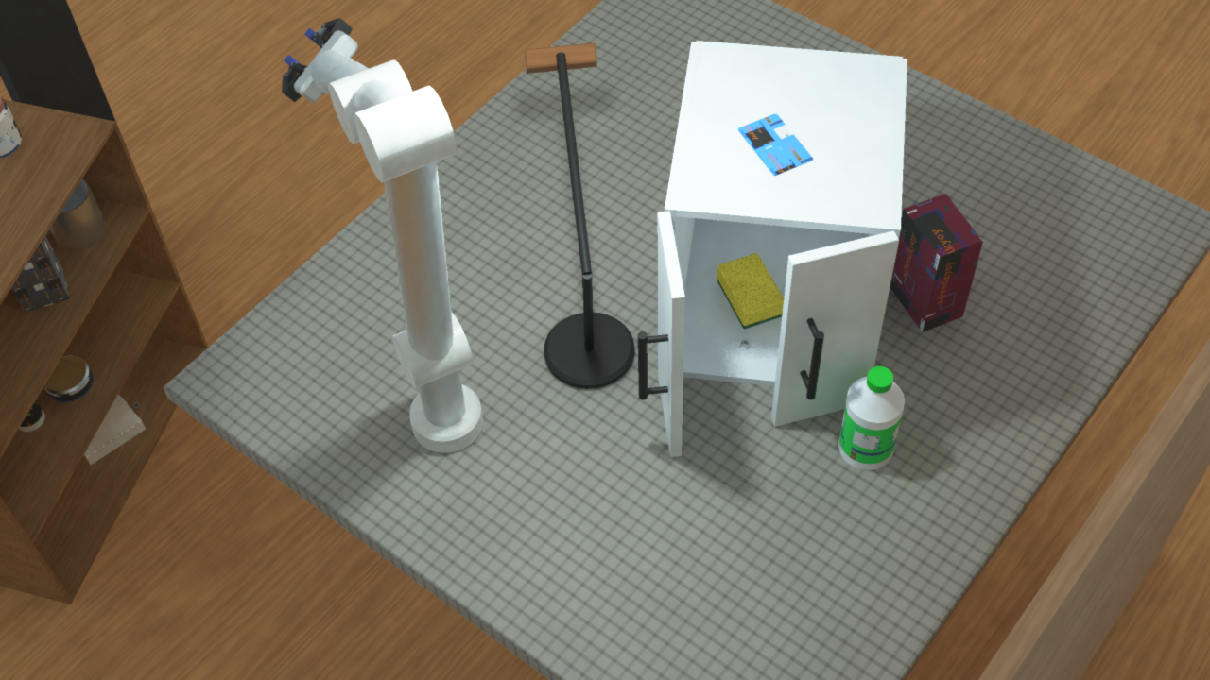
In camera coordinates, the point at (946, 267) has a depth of 1.91 m.
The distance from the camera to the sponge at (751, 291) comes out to 2.00 m.
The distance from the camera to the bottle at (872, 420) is 1.80 m.
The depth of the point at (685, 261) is 2.01 m.
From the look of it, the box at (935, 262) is 1.90 m from the camera.
